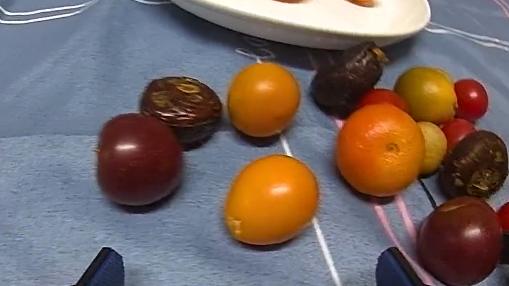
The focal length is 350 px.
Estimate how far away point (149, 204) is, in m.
0.149
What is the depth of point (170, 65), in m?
0.207
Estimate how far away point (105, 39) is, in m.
0.214
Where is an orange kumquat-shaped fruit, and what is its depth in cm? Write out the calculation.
Pixel: (272, 199)
Opposite edges: (225, 200), (319, 200)
Apparent size = 319 - 225 = 94 px
Actual size: about 3.6 cm
Depth = focal length * actual size / apparent size = 350 * 3.6 / 94 = 13.4 cm
